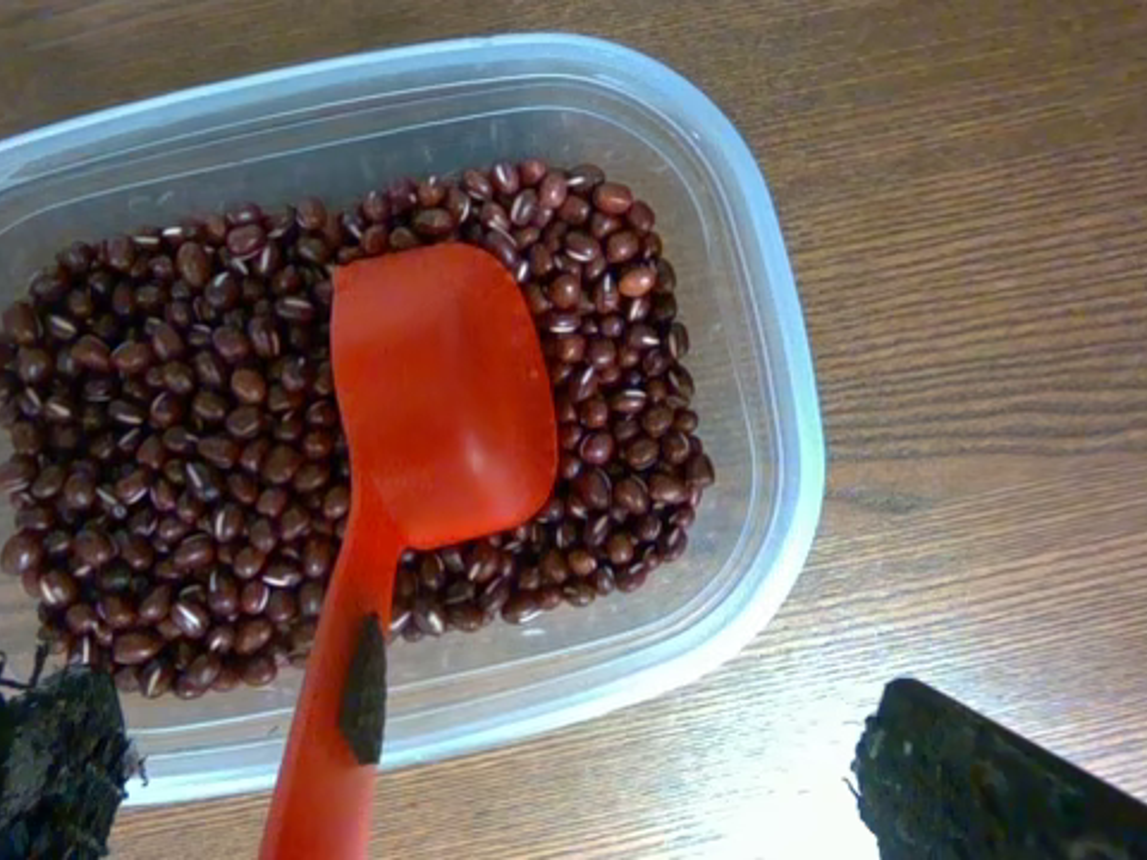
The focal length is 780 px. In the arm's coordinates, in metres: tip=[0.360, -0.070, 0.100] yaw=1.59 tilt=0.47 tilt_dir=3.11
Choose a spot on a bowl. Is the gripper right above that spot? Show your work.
Bowl: pixel (328, 127)
Spot straight below the gripper: (497, 619)
Offset right in the image ≈ -0.031 m
Offset up in the image ≈ 0.090 m
Image right, in the arm's axes = (cos(yaw), sin(yaw)) = (cos(1.59), sin(1.59)) = (-0.019, 1.000)
Image up, in the arm's axes = (-sin(yaw), cos(yaw)) = (-1.000, -0.019)
Move = offset right * image right + offset up * image up = -0.031 * (-0.019, 1.000) + 0.090 * (-1.000, -0.019) = (-0.089, -0.033) m
New position = tip + move = (0.360, -0.070) + (-0.089, -0.033) = (0.271, -0.103) m
Length of the move = sqrt((-0.089)^2 + (-0.033)^2) = 0.095 m
Lined up (within 0.02 m)? 0.095 >= 0.02, so no
